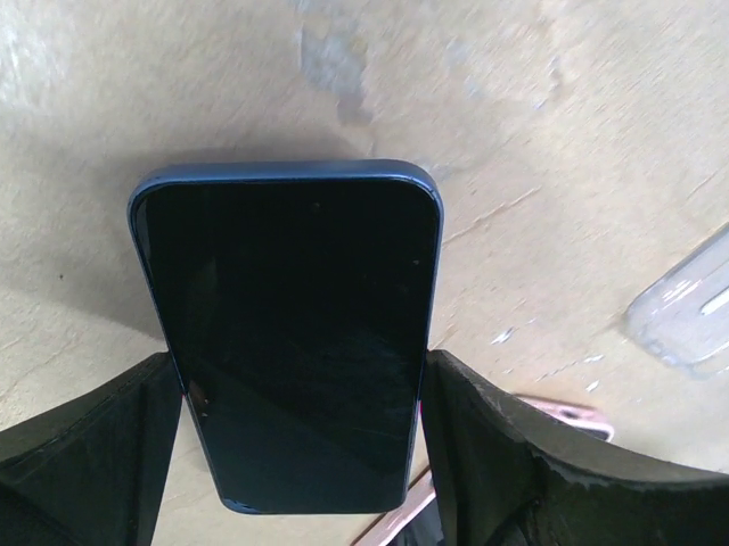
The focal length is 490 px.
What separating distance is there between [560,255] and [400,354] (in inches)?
2.91

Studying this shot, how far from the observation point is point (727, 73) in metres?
0.143

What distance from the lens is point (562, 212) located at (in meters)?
0.160

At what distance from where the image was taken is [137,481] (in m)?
0.104

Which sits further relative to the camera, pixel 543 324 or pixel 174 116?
pixel 543 324

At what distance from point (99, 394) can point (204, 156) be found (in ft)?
0.198

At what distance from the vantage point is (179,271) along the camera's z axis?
11.5 cm

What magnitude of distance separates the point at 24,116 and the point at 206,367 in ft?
0.249

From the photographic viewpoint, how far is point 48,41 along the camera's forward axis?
0.095 metres

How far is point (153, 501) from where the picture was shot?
115mm

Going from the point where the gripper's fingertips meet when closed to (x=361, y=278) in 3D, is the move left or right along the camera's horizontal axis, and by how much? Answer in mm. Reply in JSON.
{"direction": "right", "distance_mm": 18}

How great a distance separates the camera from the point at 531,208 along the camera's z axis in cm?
15.6

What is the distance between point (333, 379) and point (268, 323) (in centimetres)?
2.7

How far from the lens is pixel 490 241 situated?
0.160 meters

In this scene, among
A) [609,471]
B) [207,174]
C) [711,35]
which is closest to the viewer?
[609,471]

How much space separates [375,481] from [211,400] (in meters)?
0.067

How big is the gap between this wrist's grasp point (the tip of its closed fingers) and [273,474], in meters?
0.051

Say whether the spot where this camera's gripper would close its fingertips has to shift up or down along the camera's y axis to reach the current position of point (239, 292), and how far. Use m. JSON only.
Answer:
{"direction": "up", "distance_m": 0.021}

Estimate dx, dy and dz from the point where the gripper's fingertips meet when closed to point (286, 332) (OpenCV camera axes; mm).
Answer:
(-2, -11, -18)

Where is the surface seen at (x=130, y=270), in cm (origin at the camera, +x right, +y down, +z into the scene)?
(-6.6, -0.1, 13.2)

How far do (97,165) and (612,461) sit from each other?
12.0cm

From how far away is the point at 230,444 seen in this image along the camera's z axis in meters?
0.157

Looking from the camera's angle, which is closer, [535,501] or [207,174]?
[535,501]

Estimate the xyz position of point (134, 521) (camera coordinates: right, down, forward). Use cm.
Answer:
(-5.0, 5.5, 10.3)

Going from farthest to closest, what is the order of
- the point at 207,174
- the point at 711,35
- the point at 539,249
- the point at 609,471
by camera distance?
1. the point at 539,249
2. the point at 711,35
3. the point at 207,174
4. the point at 609,471

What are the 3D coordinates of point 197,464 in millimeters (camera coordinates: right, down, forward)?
(-69, 79, 196)

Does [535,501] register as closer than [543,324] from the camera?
Yes
